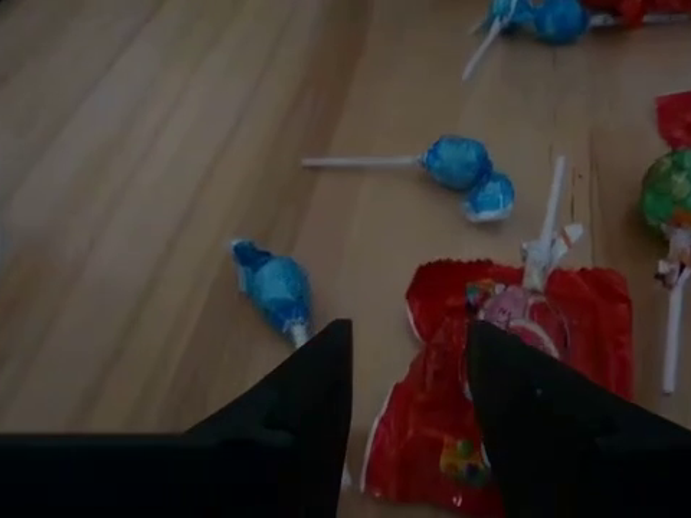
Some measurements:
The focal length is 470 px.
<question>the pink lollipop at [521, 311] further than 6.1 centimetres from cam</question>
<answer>yep</answer>
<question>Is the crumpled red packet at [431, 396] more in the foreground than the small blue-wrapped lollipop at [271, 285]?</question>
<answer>yep</answer>
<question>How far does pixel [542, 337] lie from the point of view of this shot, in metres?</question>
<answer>0.12 metres</answer>
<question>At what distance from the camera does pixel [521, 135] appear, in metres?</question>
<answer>0.19 metres</answer>
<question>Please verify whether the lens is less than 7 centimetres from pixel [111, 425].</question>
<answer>nope</answer>
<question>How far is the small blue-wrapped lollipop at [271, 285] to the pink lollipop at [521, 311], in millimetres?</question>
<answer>78 millimetres</answer>
